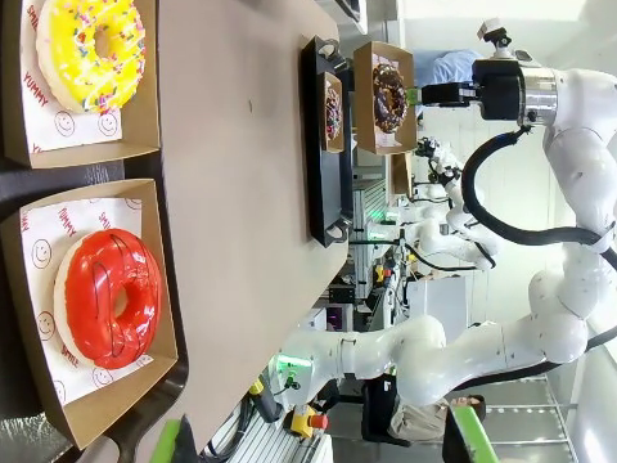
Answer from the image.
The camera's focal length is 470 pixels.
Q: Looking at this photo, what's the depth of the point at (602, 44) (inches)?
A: 131.8 in
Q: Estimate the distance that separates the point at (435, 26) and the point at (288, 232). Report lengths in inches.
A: 162.9 in
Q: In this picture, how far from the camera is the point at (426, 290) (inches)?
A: 110.6 in
